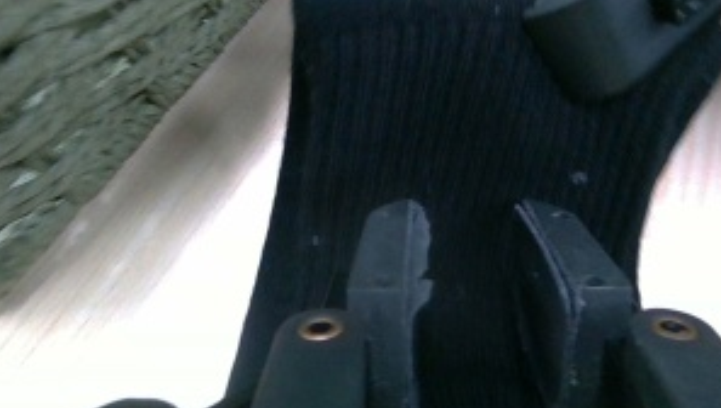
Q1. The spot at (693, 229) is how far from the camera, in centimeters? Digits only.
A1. 13.9

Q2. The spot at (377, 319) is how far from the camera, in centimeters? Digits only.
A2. 7.0

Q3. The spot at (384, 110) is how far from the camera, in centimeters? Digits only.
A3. 9.3

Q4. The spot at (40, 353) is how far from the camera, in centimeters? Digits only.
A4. 10.9

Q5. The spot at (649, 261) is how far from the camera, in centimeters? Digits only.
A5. 13.3

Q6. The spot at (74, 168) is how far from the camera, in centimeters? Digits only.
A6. 11.5

